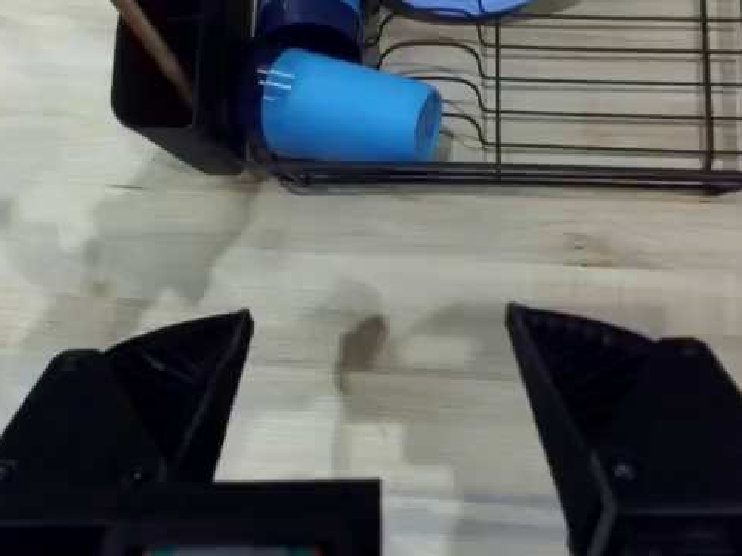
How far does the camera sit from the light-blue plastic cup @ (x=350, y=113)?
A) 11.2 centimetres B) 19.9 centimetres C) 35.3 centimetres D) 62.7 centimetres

C) 35.3 centimetres

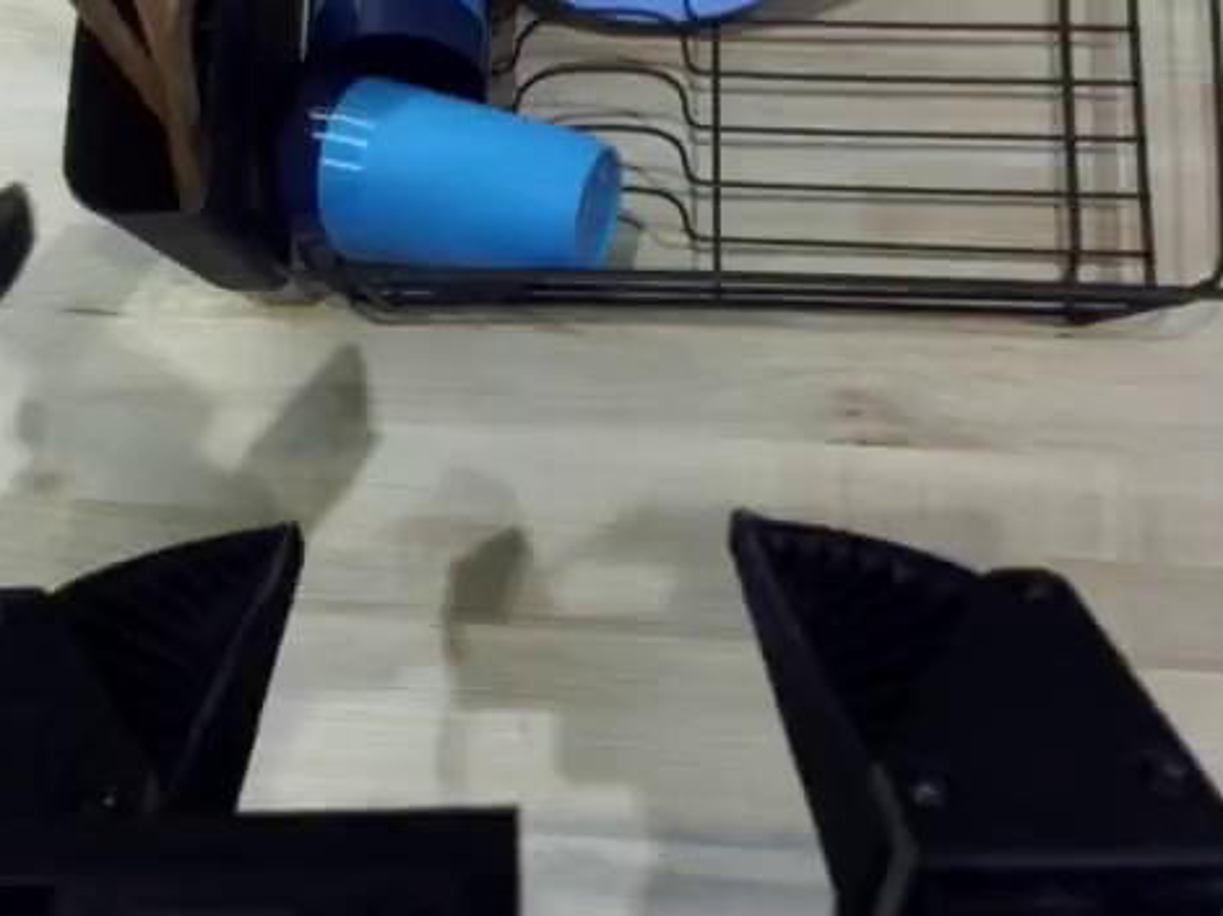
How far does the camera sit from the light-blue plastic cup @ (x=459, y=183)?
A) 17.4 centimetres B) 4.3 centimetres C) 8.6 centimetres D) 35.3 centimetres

D) 35.3 centimetres

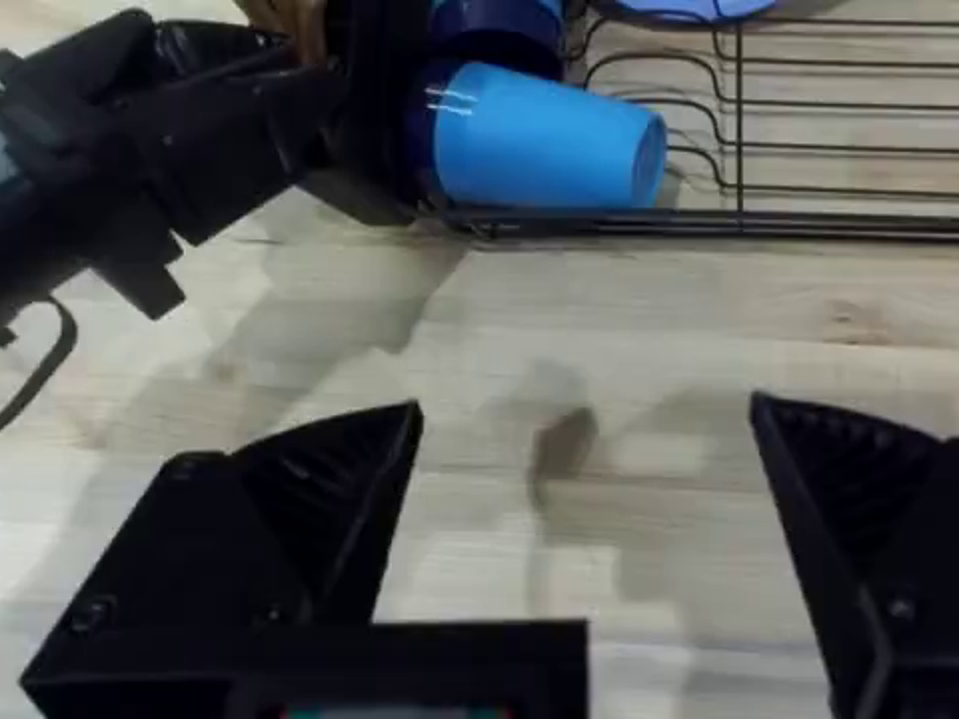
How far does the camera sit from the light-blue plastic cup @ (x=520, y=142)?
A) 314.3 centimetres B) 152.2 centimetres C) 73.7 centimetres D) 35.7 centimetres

D) 35.7 centimetres

